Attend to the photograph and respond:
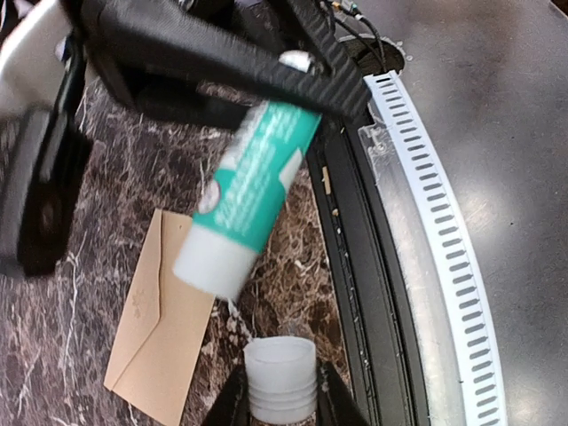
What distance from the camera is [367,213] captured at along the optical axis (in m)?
0.269

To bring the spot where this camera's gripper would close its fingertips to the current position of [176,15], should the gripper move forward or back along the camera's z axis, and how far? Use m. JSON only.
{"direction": "back", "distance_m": 0.027}

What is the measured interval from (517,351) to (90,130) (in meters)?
0.647

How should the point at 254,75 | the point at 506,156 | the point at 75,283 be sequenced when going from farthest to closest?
the point at 75,283, the point at 506,156, the point at 254,75

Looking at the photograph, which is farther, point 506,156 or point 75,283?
point 75,283

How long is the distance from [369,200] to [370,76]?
0.155 meters

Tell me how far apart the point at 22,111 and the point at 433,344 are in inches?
11.24

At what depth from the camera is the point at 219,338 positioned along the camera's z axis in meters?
0.263

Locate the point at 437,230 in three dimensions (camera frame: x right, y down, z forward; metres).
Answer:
(0.140, 0.014, 0.240)

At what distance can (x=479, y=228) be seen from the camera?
0.745 ft

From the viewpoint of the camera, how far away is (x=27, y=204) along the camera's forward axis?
0.063 m

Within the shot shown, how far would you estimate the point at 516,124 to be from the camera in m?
0.244

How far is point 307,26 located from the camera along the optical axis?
8.6 cm

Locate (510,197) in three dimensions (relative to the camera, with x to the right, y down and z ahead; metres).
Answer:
(0.218, -0.015, 0.225)

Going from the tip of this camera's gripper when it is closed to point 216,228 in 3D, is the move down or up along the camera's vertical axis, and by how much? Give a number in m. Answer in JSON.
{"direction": "up", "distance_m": 0.050}

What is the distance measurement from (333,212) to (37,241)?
245 mm

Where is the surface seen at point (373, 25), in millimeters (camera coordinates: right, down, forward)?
(133, -259, 349)

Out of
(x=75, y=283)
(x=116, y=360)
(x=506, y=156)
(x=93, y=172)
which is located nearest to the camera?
(x=506, y=156)

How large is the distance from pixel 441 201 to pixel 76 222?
46.1cm

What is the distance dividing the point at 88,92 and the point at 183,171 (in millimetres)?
386

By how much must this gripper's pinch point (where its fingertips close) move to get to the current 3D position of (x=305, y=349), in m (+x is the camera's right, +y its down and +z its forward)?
(0.006, -0.015, -0.011)

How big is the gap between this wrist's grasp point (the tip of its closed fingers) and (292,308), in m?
0.165

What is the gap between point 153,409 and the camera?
0.250m

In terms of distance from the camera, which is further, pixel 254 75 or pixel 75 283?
pixel 75 283

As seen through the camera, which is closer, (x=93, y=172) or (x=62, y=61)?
(x=62, y=61)

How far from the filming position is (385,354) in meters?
0.218

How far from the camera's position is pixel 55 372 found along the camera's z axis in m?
0.303
